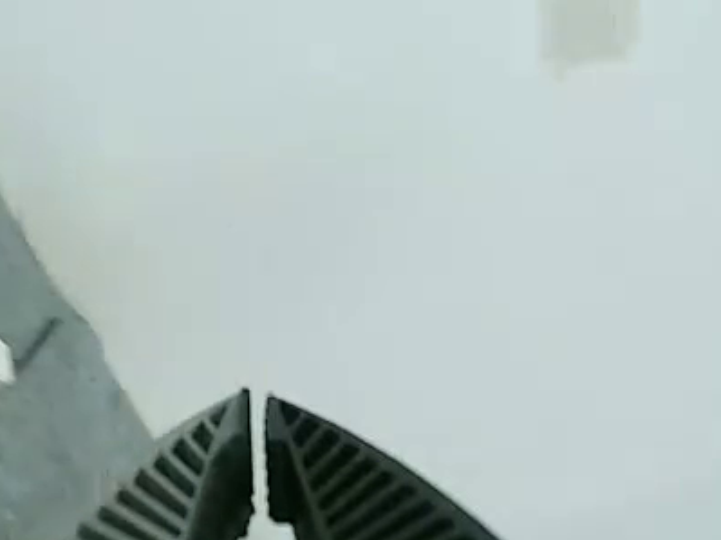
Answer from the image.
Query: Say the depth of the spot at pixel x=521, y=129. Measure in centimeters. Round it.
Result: approximately 48 centimeters
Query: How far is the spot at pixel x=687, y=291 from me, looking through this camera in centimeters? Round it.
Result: approximately 55 centimeters
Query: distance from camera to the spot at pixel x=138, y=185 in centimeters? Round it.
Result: approximately 47 centimeters
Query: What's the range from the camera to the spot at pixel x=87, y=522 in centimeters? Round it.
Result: approximately 9 centimeters
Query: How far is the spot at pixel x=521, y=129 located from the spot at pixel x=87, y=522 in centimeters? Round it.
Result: approximately 42 centimeters
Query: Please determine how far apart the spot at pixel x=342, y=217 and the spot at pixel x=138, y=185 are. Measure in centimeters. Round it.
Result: approximately 12 centimeters
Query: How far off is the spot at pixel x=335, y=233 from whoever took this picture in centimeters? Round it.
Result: approximately 50 centimeters
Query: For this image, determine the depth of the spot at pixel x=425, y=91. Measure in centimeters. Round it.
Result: approximately 46 centimeters
